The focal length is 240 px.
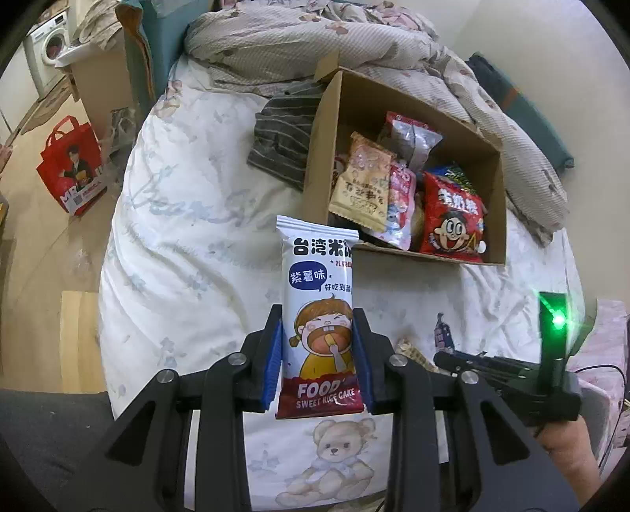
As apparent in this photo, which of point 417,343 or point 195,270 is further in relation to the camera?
point 417,343

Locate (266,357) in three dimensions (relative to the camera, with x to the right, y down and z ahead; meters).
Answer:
(-0.018, 0.038, 0.081)

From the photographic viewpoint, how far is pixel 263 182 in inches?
11.81

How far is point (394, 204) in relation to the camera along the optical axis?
0.247 metres

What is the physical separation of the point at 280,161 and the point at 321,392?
274mm

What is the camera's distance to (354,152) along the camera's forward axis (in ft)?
0.768

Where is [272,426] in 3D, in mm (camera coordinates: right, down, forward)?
(-43, 170, 190)

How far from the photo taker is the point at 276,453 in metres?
0.178

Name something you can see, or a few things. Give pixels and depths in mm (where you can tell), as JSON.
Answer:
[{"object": "bed", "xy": [189, 244], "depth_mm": 239}, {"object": "pink packet", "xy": [400, 205], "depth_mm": 252}, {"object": "purple-sweet-potato rice cake packet", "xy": [321, 315], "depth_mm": 103}, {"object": "clear-windowed pack", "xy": [414, 138]}, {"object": "open cardboard box", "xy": [497, 205], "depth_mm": 285}, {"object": "beige packet", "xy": [364, 181], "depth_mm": 228}]

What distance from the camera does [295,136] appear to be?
0.945 feet

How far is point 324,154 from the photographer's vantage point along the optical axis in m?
0.218

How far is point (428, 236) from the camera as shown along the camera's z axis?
0.252 meters

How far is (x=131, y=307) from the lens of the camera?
19.6 cm

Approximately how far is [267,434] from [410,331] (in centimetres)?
20.6

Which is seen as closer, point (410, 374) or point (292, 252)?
point (410, 374)

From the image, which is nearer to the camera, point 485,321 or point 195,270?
point 195,270

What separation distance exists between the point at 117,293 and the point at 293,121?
0.304 meters

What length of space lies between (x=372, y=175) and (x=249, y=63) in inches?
13.79
